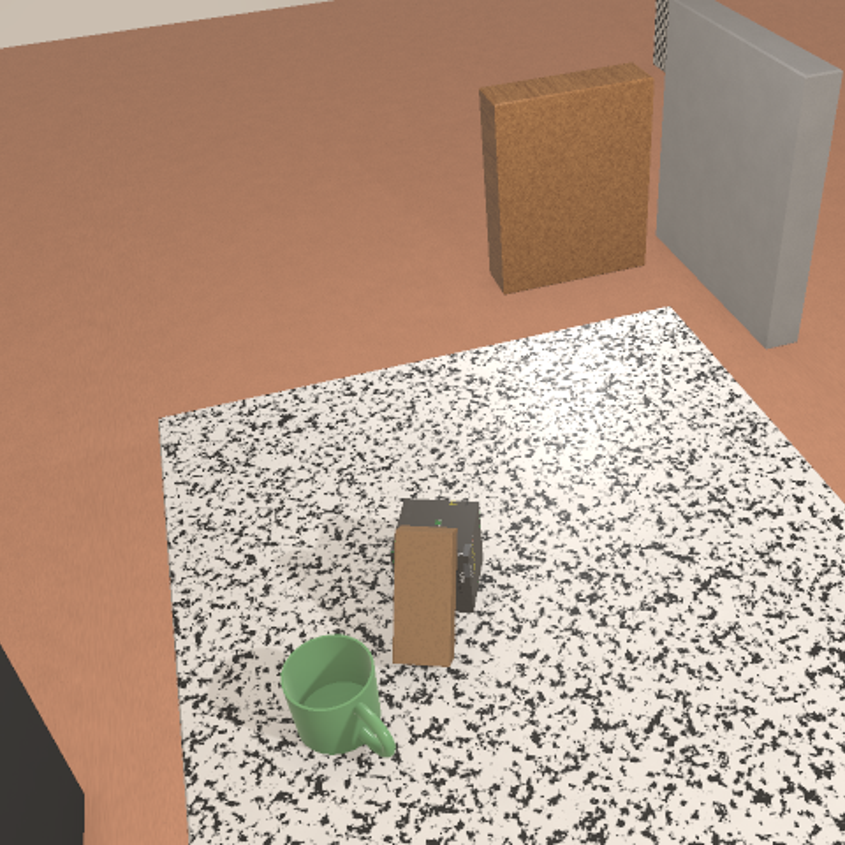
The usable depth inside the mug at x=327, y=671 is 57 mm.
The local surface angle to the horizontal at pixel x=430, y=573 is 55°.
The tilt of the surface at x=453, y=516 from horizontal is 0°.
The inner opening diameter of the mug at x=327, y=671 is 69 mm.
